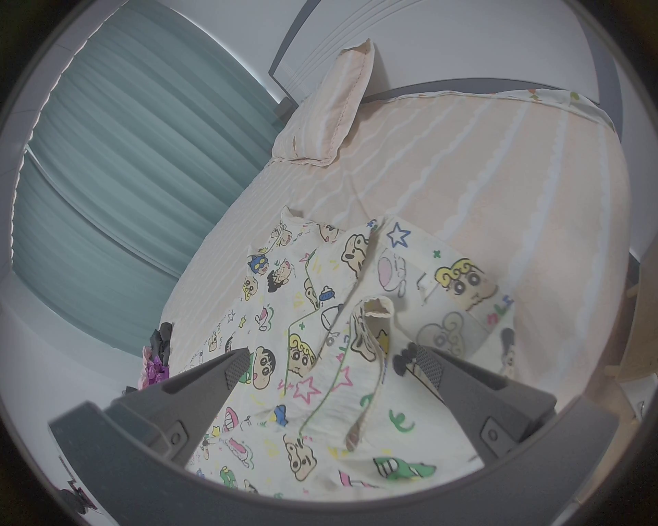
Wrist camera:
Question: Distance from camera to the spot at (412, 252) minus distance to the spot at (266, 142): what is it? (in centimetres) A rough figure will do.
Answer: That's about -111 centimeters.

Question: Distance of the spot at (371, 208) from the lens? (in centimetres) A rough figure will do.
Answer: Somewhere near 24 centimeters.

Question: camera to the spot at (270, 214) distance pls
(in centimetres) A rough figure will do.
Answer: About 47 centimeters from the camera.

